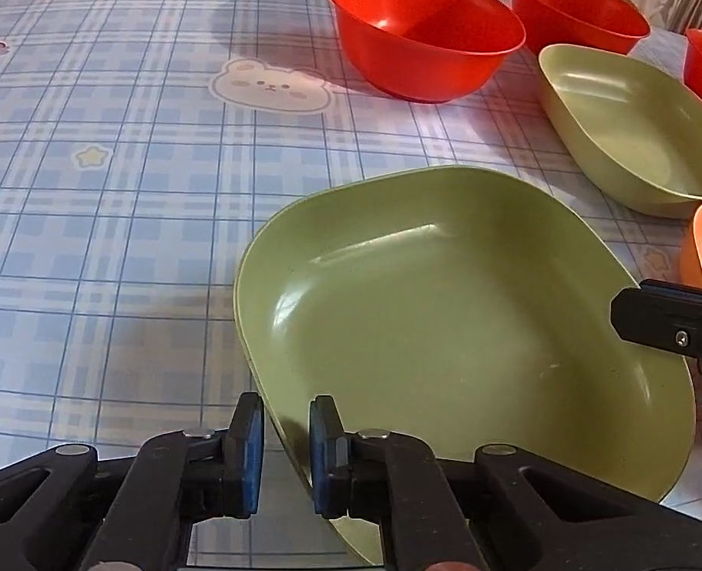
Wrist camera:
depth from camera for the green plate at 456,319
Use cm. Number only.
22.2
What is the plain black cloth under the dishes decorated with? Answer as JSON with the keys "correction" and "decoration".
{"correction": "The cloth is not plain black; it is light blue and white with a checked pattern", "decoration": "a cartoon bear face and small stars"}
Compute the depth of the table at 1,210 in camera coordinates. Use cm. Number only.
22.9
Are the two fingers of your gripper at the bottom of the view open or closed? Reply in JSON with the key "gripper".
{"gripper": "open"}
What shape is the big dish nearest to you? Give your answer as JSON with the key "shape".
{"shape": "rounded square"}
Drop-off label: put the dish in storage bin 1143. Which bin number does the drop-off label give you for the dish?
Bin 1143
